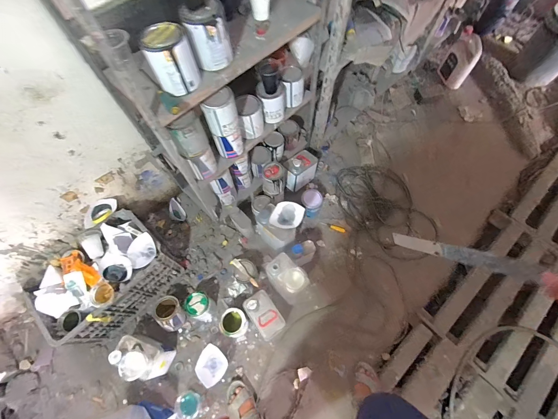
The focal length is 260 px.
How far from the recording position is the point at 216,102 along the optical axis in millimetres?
814

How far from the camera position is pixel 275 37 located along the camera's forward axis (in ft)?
2.623

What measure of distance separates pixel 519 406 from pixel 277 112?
153.6 cm

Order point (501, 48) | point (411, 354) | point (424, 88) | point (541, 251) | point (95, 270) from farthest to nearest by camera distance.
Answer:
point (501, 48)
point (424, 88)
point (541, 251)
point (411, 354)
point (95, 270)

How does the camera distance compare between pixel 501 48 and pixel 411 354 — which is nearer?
pixel 411 354

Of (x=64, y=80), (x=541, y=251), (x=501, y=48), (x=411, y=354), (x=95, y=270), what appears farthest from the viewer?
(x=501, y=48)

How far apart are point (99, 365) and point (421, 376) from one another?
1.374 meters

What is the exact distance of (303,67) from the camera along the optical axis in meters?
1.082

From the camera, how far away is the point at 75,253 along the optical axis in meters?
1.062

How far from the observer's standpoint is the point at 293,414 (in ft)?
3.372

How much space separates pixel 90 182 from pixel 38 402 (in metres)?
0.944

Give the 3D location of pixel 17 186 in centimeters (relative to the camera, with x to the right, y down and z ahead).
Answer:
(-86.4, -7.6, 85.4)

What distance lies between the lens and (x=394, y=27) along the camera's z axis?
1159mm

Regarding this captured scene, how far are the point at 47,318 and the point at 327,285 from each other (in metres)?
1.176

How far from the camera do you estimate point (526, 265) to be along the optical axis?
1.243 metres

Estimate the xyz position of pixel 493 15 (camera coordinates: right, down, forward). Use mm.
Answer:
(1626, -1468, 1958)

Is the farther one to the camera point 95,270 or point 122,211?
point 122,211

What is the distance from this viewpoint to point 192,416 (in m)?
1.019

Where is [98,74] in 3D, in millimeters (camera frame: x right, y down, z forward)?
(-535, -400, 769)

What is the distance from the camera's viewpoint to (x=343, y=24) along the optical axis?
0.880 meters

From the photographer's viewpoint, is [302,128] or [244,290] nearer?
[244,290]

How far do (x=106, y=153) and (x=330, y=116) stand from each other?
1.140 meters

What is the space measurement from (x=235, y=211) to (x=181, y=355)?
0.668 meters
